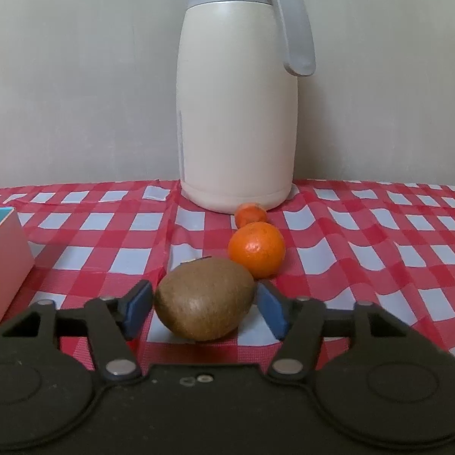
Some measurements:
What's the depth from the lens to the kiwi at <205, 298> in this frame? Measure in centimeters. 14.6 cm
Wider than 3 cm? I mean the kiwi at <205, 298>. yep
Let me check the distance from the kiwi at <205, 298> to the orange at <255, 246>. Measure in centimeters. 6.3 cm
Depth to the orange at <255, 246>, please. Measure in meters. 0.193 m
